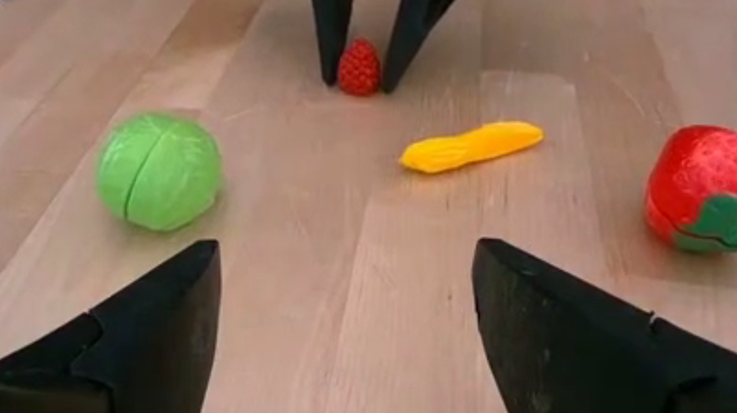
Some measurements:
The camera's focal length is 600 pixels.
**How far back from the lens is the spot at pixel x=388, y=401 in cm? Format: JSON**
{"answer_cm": 19.7}

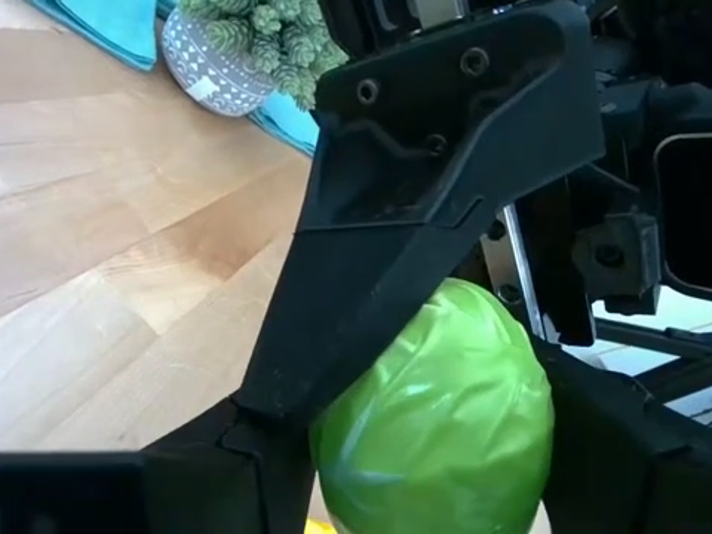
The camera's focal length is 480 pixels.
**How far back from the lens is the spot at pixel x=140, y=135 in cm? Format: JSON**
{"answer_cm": 31.9}

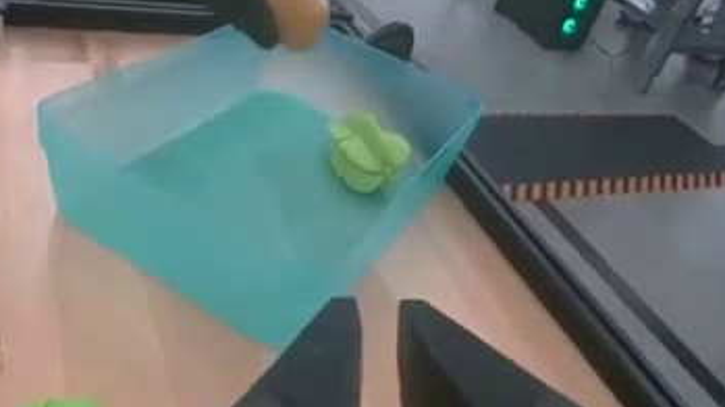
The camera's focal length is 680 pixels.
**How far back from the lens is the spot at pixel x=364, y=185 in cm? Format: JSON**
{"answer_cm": 47.2}

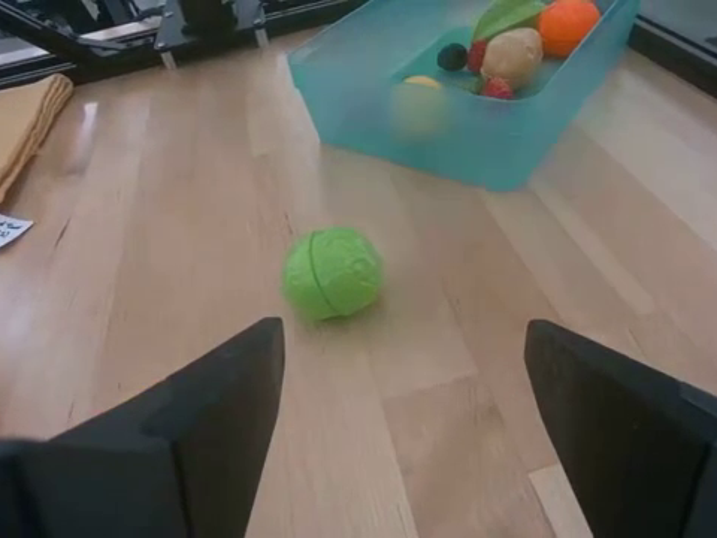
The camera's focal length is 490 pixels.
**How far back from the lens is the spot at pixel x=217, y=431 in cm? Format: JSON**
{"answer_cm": 6.7}

